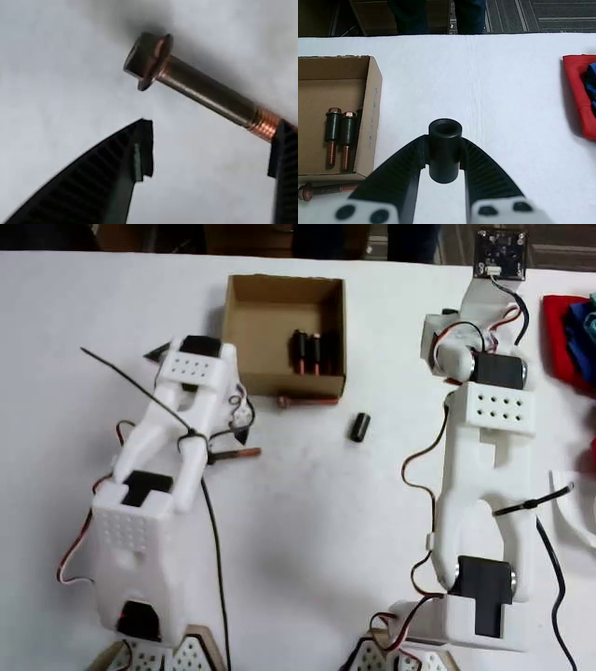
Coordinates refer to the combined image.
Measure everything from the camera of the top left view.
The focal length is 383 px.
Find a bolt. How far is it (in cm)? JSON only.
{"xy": [198, 87], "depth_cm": 13.4}
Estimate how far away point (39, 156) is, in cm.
17.4
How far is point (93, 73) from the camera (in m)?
0.149
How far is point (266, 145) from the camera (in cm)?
15.4
